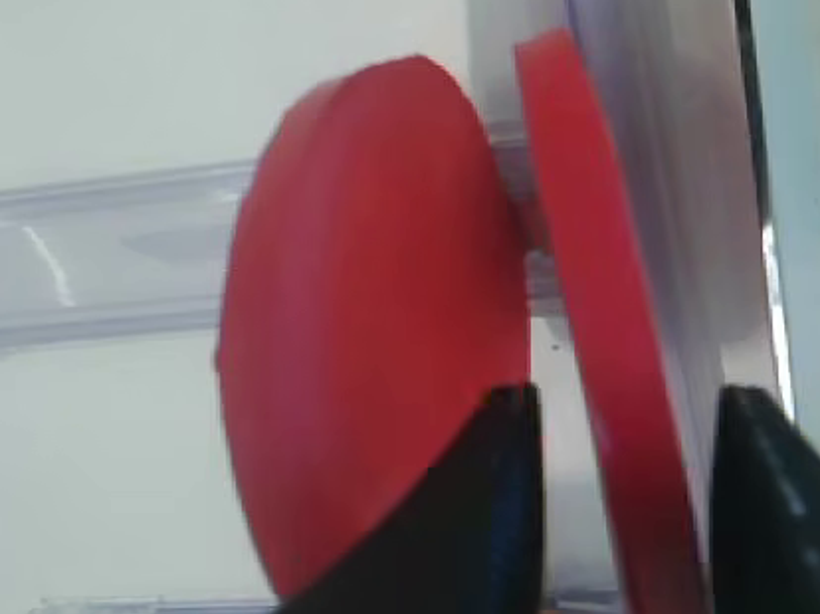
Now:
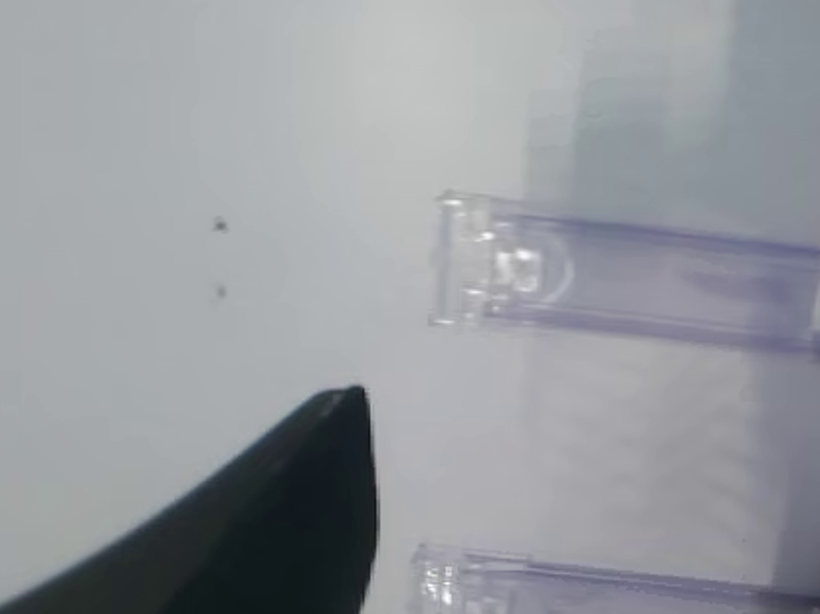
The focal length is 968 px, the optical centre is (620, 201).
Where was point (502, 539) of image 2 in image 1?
[114, 581]
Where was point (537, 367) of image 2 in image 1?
[29, 388]
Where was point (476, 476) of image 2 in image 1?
[44, 519]
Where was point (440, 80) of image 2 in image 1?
out of view
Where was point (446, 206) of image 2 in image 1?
out of view
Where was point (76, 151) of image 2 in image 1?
out of view
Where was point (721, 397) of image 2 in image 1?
hidden
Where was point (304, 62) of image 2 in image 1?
out of view
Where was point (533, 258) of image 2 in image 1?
out of view
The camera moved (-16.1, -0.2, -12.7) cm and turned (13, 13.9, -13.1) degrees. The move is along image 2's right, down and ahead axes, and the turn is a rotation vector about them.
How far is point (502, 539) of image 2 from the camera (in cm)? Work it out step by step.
Match in image 1: (114, 581)
Lens distortion: small
With the camera's turn undone = (114, 581) rotated by (-13, -13.9, 13.1) degrees = (-472, 772)
Shift in x = -472 − 502 = -974 px
Pixels from centre = -472 − 620 = -1092 px
Depth = (focal length × move right − pixels from centre × move ahead) / shift = (968 × (-16.1) − (-1092) × (-12.7)) / (-974) = (-15584.8 − 13868.4) / (-974) = -29453.2 / (-974) = 30.2 cm
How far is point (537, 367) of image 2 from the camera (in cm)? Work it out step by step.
Match in image 1: (29, 388)
Lens distortion: small
With the camera's turn undone = (29, 388) rotated by (-13, -13.9, 13.1) degrees = (-483, 483)
Shift in x = -483 − 537 = -1020 px
Pixels from centre = -483 − 620 = -1103 px
Depth = (focal length × move right − pixels from centre × move ahead) / shift = (968 × (-16.1) − (-1103) × (-12.7)) / (-1020) = (-15584.8 − 14008.1) / (-1020) = -29592.9 / (-1020) = 29.0 cm
